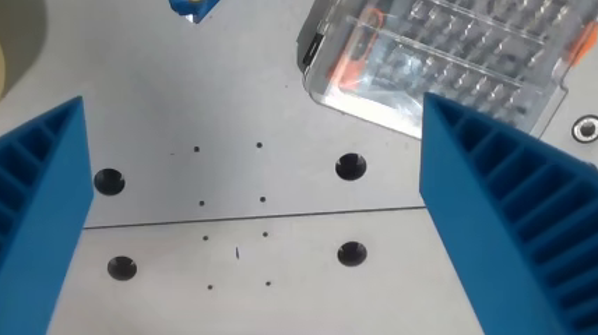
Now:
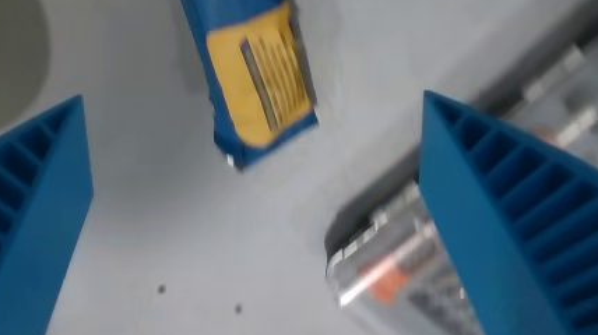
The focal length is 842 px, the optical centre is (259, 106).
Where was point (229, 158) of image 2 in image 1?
[189, 18]
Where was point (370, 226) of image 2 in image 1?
[322, 38]
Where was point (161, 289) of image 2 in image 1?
[196, 149]
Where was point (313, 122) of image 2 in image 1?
out of view
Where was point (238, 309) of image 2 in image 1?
[259, 145]
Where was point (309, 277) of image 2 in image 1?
[300, 99]
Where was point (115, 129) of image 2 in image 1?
[111, 34]
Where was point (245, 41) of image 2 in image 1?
out of view
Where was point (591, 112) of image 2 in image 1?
out of view
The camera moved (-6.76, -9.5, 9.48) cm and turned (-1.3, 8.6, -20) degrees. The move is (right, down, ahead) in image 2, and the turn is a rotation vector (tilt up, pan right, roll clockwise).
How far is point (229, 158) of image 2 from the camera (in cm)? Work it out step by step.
In image 1: (189, 18)
Lens distortion: small
Without the rotation = (189, 18) rotated by (1.3, -8.6, 20) degrees = (100, -44)
Shift in y = -44 − 158 = -202 px
Pixels from centre = -44 − 106 = -150 px
Depth = (focal length × move down − pixels from centre × move ahead) / shift = (842 × (-9.5) − (-150) × 9.48) / (-202) = (-7999 − (-1422)) / (-202) = -6577 / (-202) = 32.6 cm
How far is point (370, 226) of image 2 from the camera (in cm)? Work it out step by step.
In image 1: (322, 38)
Lens distortion: small
Without the rotation = (322, 38) rotated by (1.3, -8.6, 20) degrees = (221, 23)
Shift in y = 23 − 226 = -203 px
Pixels from centre = 23 − 106 = -83 px
Depth = (focal length × move down − pixels from centre × move ahead) / shift = (842 × (-9.5) − (-83) × 9.48) / (-203) = (-7999 − (-786.84)) / (-203) = -7212.16 / (-203) = 35.5 cm
